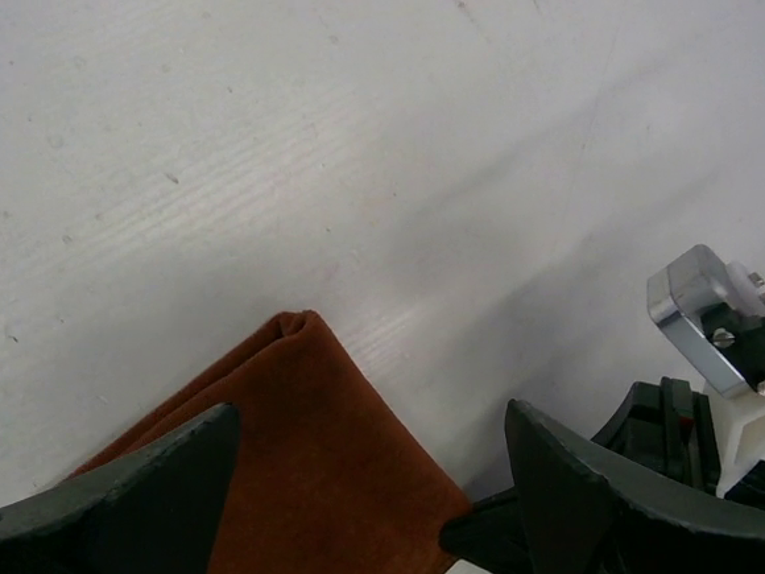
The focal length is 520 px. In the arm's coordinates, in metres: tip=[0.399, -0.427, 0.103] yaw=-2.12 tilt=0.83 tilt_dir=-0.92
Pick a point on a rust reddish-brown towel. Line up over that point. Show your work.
Rust reddish-brown towel: pixel (338, 504)
Going straight down, the gripper lands at: (317, 366)
Gap right in the picture ≈ 0.009 m
Gap up in the picture ≈ -0.063 m
Picture right, in the arm's axes = (cos(yaw), sin(yaw)) = (cos(-2.12), sin(-2.12)) = (-0.522, -0.853)
Picture up, in the arm's axes = (-sin(yaw), cos(yaw)) = (0.853, -0.522)
Move = gap right × picture right + gap up × picture up = 0.009 × (-0.522, -0.853) + (-0.063) × (0.853, -0.522) = (-0.058, 0.025) m
Goal = tip + move = (0.399, -0.427) + (-0.058, 0.025) = (0.341, -0.402) m
Length of the move = √((-0.058)² + 0.025²) = 0.063 m
Already lined up (within 0.02 m)? 0.063 ≥ 0.02, so no
